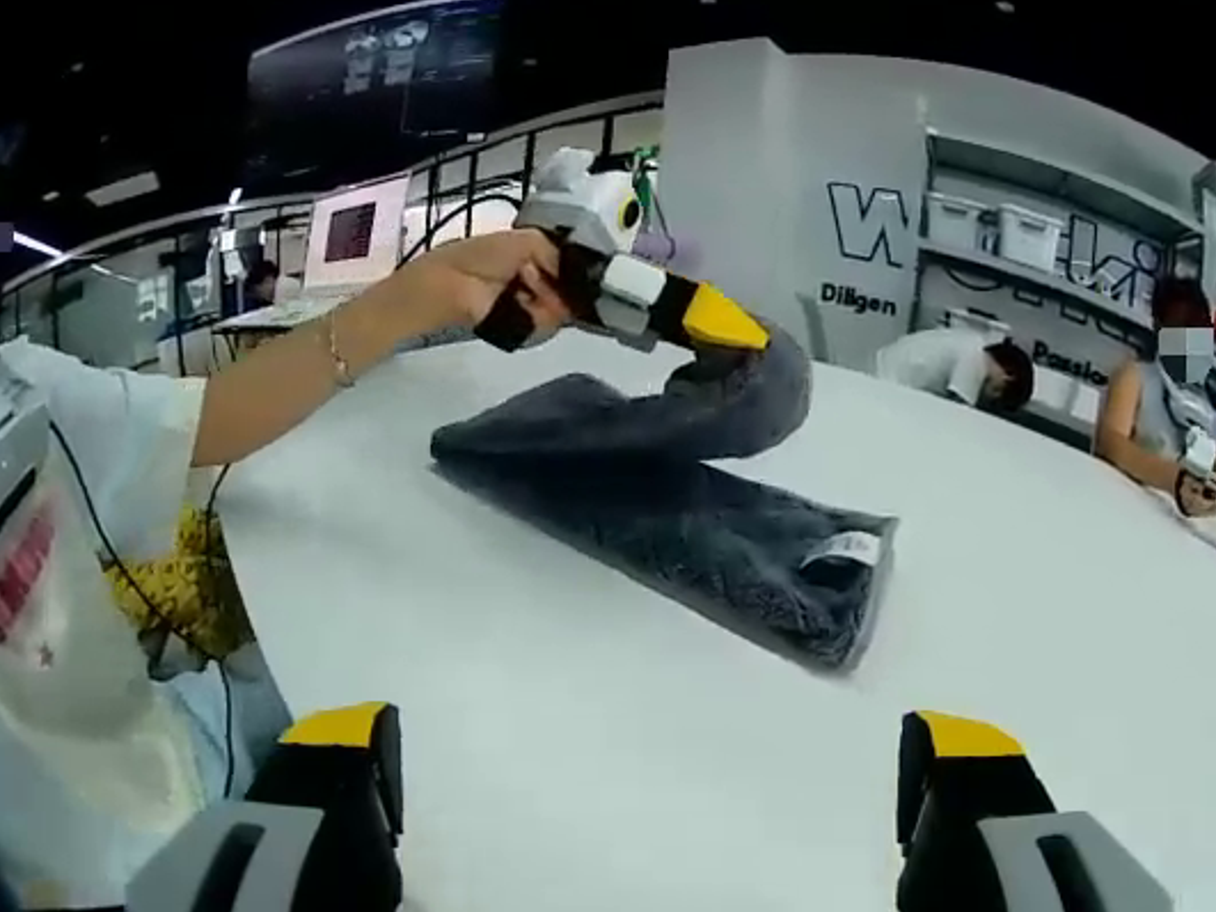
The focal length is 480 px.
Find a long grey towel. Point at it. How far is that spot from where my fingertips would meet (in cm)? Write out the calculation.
Where the fingertips would meet: pixel (692, 681), depth ≈ 12.8 cm
Long grey towel: pixel (596, 466), depth ≈ 36.0 cm
Forward = object depth - fingertip depth = 36.0 - 12.8 = 23.2 cm
Right of the fingertips ≈ -5.3 cm
Down from the fingertips ≈ -6.9 cm
Total distance = sqrt(forward^2 + right^2 + down^2) = sqrt(23.2^2 + (-5.3)^2 + (-6.9)^2) = 24.8 cm
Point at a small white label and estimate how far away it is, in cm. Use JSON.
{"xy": [850, 546], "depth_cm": 27.3}
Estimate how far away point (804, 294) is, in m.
2.62
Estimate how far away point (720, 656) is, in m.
0.24
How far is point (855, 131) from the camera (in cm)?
205.4
